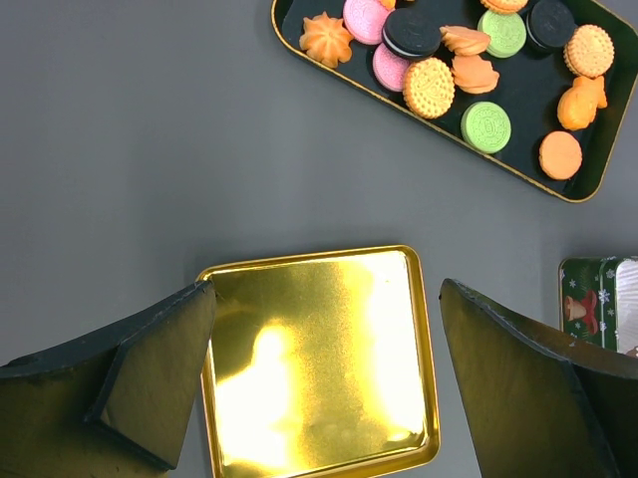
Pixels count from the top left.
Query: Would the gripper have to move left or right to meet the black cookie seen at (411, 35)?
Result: right
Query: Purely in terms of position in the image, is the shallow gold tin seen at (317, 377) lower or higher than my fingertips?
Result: lower
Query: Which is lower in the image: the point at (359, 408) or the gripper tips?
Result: the point at (359, 408)
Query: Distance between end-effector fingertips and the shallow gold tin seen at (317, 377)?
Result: 178 millimetres
